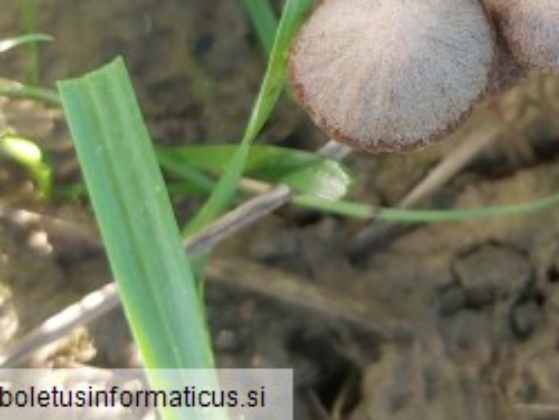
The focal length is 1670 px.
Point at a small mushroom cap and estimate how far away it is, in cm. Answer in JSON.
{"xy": [394, 59], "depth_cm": 17.1}
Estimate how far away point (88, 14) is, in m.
0.227
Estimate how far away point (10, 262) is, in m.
0.207
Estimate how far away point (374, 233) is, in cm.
21.9
